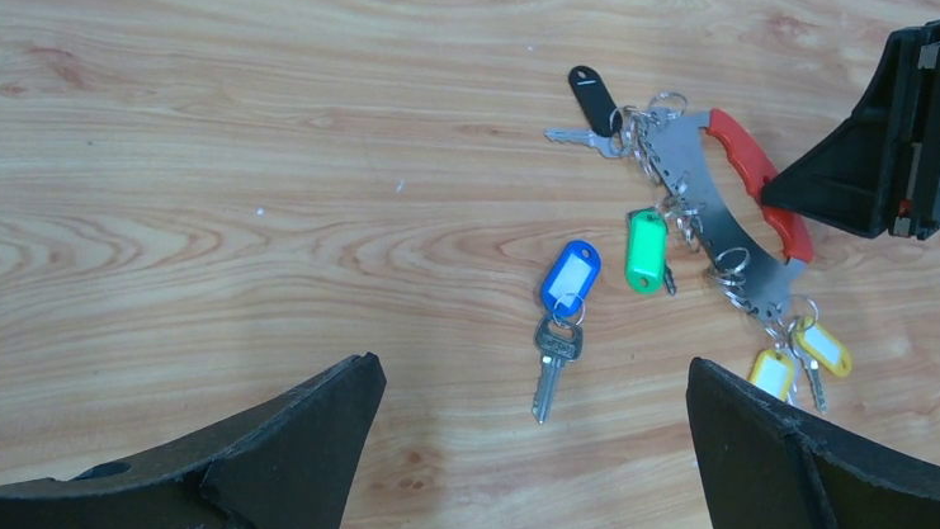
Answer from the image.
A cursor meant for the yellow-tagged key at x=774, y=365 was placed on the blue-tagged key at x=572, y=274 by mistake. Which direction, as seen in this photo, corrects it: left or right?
Right.
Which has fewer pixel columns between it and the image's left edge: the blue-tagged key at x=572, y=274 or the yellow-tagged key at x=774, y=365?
The blue-tagged key.
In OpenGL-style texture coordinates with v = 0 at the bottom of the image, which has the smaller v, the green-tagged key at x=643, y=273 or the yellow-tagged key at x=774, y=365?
The yellow-tagged key.
